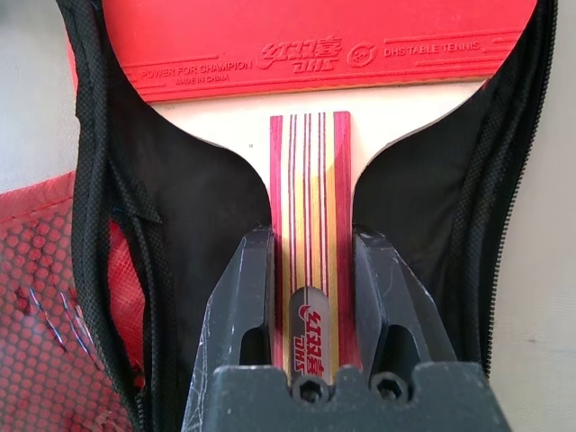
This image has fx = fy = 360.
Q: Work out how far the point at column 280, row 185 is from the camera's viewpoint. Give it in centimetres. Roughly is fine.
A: 10 centimetres
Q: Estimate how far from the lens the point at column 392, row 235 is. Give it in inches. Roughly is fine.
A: 5 inches
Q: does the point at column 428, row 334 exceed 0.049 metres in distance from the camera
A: yes
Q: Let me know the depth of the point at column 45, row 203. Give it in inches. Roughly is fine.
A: 5 inches
